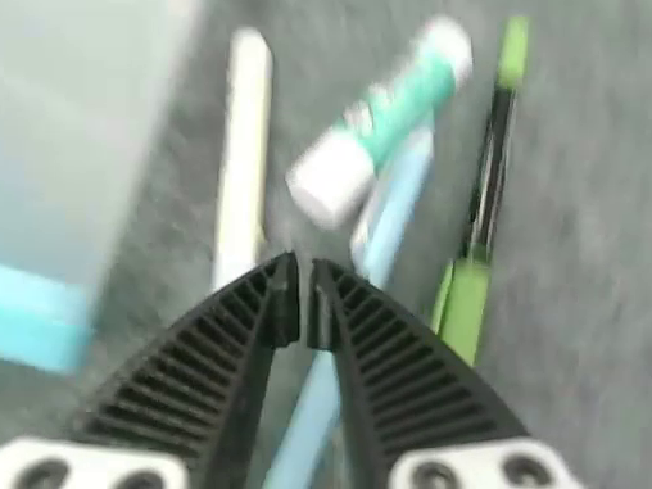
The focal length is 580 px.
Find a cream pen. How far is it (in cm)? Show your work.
Pixel: (243, 149)
Endpoints: (222, 158), (265, 161)
Size in the image = √((265 - 222)² + (161 - 158)²) = 43 px
Physical size ≈ 1.4 cm
Depth = focal length × physical size / size in the image = 580 × 1.4 / 43 = 18.9 cm
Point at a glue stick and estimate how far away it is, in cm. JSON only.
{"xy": [385, 116], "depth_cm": 18.8}
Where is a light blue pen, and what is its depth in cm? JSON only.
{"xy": [390, 209], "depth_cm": 19.4}
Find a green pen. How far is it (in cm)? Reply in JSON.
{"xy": [492, 157], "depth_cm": 21.4}
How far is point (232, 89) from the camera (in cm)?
19.0
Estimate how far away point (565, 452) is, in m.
0.199
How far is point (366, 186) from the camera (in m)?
0.188
